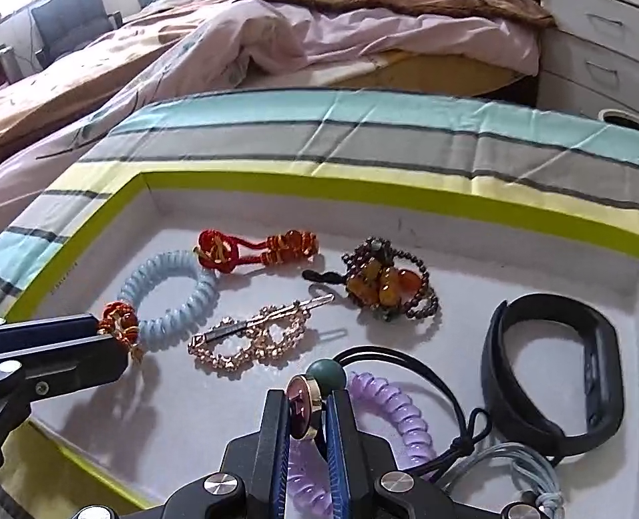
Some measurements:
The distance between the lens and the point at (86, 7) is 186 centimeters.
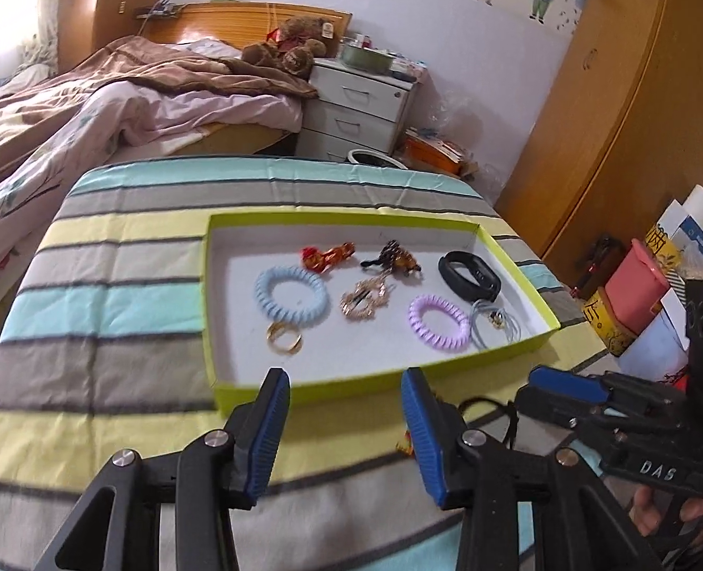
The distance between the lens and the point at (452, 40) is 119 centimeters.
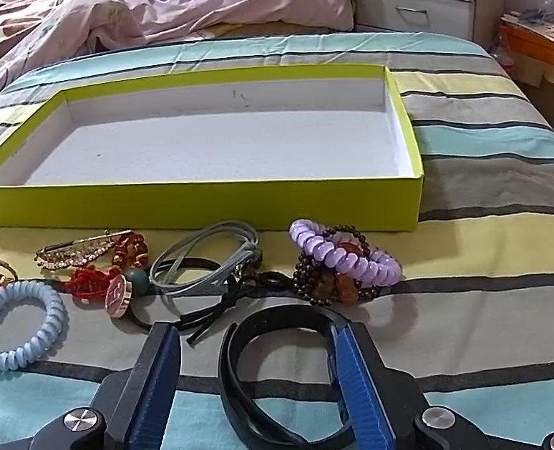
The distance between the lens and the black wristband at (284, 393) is 16 centimeters.
